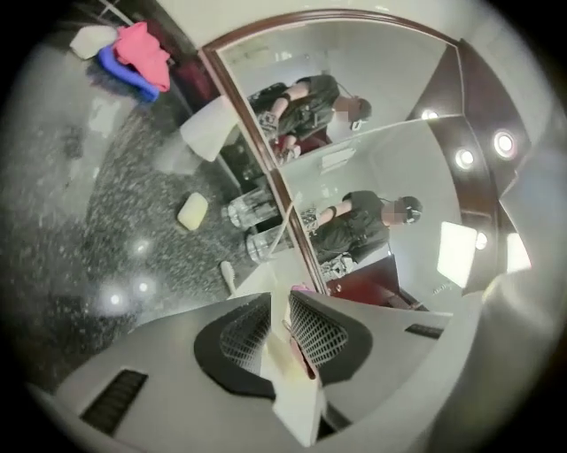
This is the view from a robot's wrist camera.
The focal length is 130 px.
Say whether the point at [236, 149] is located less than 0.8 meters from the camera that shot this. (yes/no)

yes

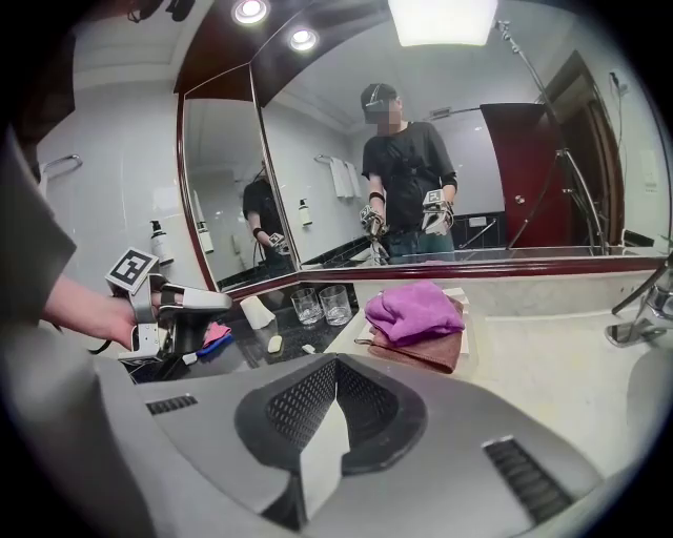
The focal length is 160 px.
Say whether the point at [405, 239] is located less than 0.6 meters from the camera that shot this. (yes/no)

no

